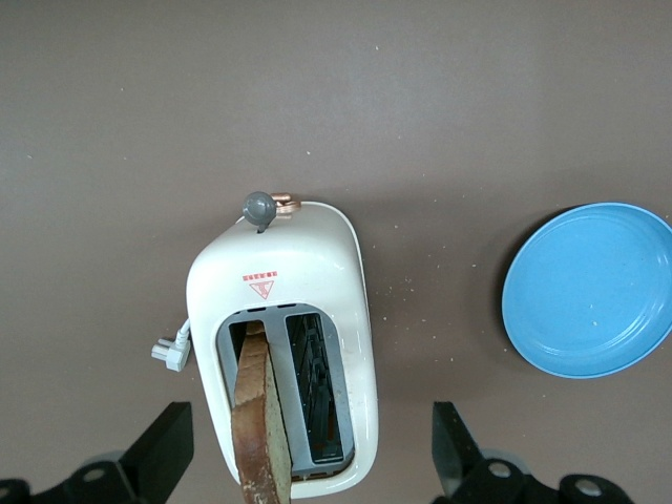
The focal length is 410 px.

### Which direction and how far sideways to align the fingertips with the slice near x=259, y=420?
Just about 1.5 inches to the left.

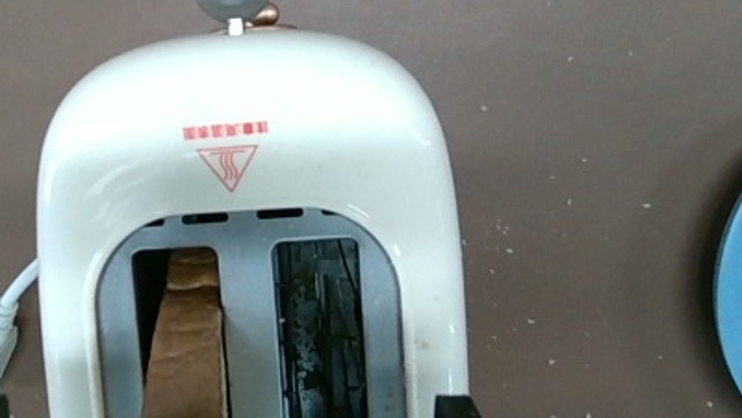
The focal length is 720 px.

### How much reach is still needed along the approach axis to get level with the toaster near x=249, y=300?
1.9 inches more.

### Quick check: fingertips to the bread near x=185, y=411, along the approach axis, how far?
It's 0.2 inches.

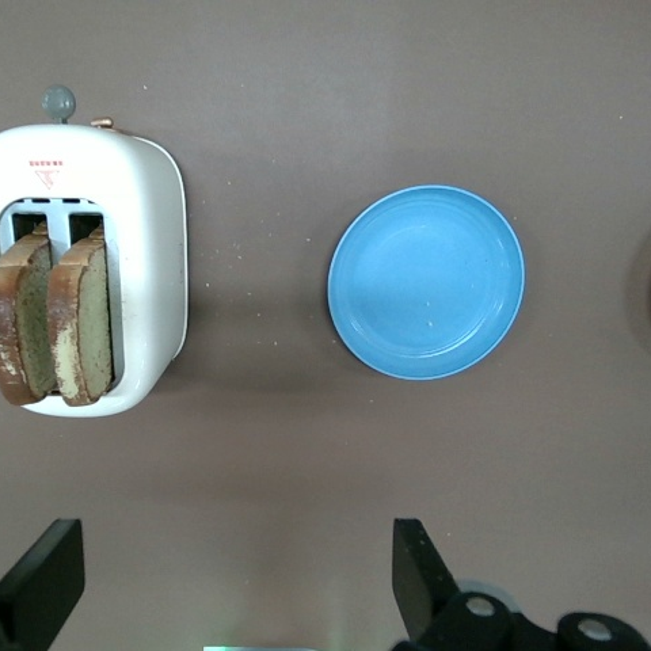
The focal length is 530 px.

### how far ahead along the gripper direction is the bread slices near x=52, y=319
6.4 inches from the fingertips.

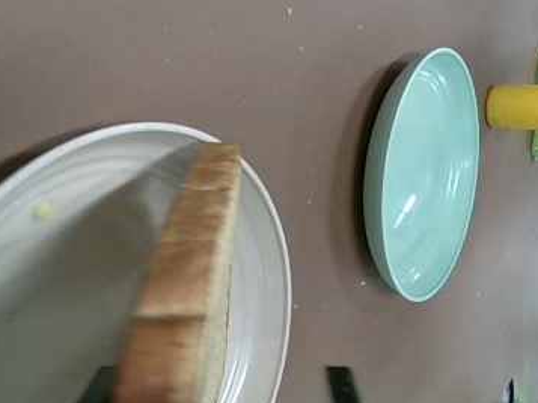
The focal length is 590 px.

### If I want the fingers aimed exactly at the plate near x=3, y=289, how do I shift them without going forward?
Adjust 3.2 inches to the left and 0.7 inches up.

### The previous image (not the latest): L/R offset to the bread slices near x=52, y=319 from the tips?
About 4.9 inches to the left.

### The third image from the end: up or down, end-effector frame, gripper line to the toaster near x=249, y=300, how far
Target offset 0.4 inches up.

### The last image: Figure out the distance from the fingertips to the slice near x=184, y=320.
Distance is 1.6 inches.

